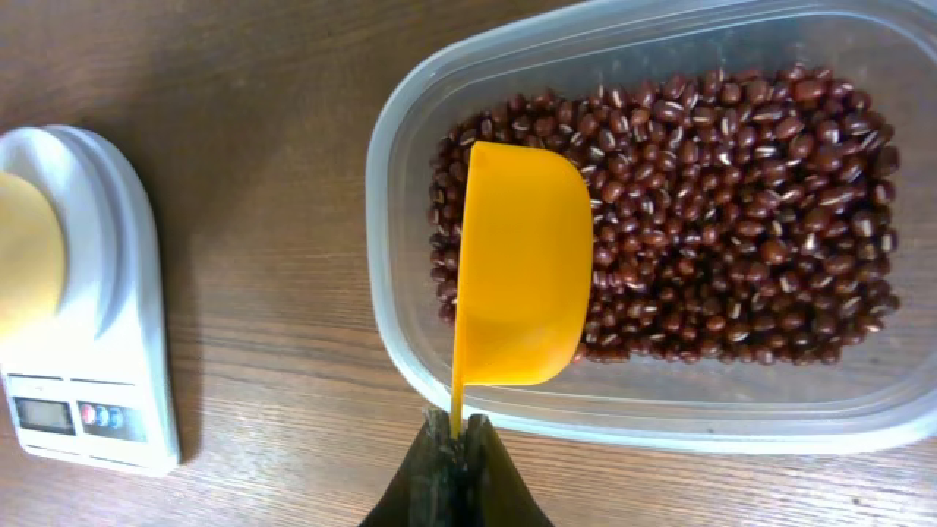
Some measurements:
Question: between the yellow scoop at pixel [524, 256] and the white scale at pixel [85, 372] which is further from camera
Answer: The white scale.

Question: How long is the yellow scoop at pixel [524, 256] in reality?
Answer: 5.6 cm.

